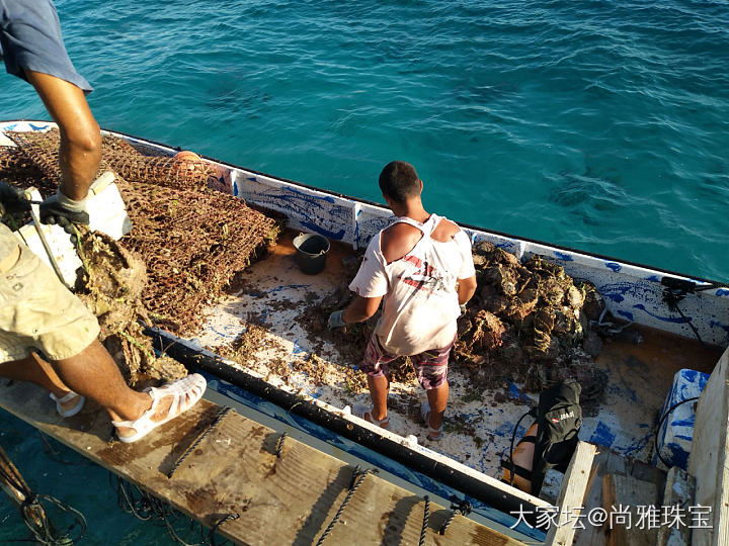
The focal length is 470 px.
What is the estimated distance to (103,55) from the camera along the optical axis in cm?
1482

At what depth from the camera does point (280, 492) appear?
8.07 ft

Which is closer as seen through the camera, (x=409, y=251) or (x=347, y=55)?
(x=409, y=251)

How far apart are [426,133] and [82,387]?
932cm

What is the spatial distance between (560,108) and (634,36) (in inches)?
152

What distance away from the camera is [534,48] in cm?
1270

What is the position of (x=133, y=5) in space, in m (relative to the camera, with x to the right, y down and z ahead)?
(-8.84, -10.23, 17.94)

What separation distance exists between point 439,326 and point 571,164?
25.2 feet

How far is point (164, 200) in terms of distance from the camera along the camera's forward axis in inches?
201

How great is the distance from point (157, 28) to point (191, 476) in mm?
17679

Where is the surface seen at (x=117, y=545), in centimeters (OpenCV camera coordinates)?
(-184, 204, 351)

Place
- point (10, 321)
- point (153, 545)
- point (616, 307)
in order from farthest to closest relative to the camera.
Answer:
point (616, 307) → point (153, 545) → point (10, 321)

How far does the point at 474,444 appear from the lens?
3.93 metres

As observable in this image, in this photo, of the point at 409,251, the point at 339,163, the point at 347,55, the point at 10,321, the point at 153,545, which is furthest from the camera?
the point at 347,55

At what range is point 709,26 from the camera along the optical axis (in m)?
12.2

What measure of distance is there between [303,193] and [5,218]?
3334mm

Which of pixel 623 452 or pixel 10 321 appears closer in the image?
pixel 10 321

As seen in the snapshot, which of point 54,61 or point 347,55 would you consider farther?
point 347,55

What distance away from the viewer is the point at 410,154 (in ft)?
33.3

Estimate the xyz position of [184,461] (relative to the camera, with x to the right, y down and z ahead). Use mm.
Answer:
(-993, 1043, 2594)

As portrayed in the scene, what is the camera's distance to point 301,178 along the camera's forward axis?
392 inches

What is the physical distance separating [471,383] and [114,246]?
10.6 ft

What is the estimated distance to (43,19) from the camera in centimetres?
220
